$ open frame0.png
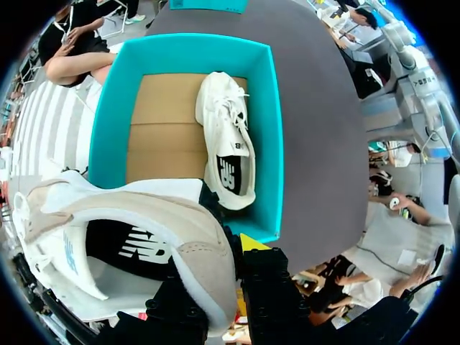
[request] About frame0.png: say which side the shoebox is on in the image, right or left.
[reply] left
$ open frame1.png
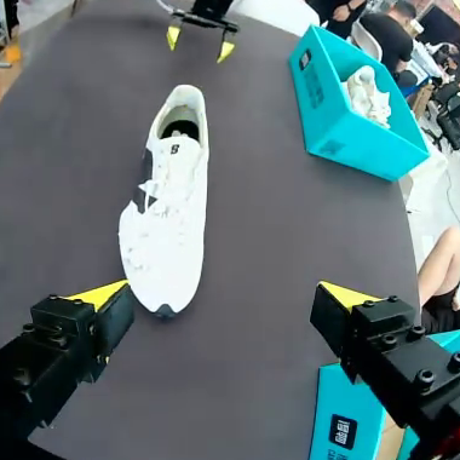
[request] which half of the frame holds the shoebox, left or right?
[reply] right
